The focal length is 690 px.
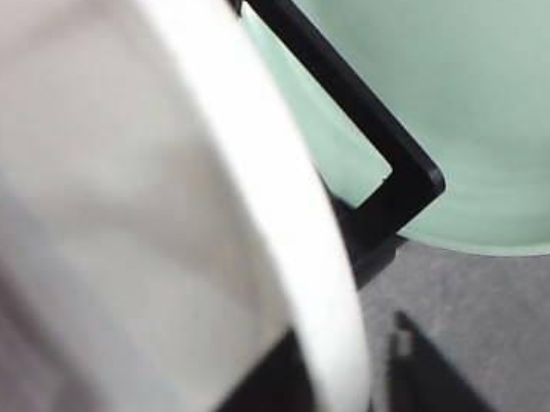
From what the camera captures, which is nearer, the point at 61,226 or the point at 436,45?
the point at 61,226

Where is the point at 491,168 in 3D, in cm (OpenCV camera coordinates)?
(7.4, -1.3, 23.2)

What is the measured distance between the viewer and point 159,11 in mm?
83

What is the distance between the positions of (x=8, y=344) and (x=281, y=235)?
0.13 meters

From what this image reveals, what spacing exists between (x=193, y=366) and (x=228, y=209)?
0.04 meters

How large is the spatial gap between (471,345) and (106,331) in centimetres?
15.5

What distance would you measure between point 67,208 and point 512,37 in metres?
0.15

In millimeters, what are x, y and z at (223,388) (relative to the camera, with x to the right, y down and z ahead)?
(-10, 38, 151)

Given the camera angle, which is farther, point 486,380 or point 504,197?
point 486,380

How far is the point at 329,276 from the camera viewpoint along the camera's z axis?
0.09m

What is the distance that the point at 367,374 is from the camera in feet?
0.33

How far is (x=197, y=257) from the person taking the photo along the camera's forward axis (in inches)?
5.66

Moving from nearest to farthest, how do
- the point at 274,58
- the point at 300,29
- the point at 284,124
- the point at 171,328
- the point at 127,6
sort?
the point at 284,124 → the point at 127,6 → the point at 171,328 → the point at 300,29 → the point at 274,58

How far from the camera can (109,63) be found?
13.7 cm

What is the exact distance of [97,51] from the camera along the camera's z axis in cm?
13.7

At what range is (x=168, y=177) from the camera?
0.14m

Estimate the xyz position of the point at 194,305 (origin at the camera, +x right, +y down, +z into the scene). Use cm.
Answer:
(-1.7, 2.1, 14.9)

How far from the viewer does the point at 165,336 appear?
0.515ft

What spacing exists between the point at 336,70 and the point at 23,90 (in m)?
0.09

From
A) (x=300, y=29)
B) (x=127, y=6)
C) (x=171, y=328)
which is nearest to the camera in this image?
(x=127, y=6)

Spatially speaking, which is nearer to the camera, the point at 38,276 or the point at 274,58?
the point at 38,276

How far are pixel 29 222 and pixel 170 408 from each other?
0.05 m

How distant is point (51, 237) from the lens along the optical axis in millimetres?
166
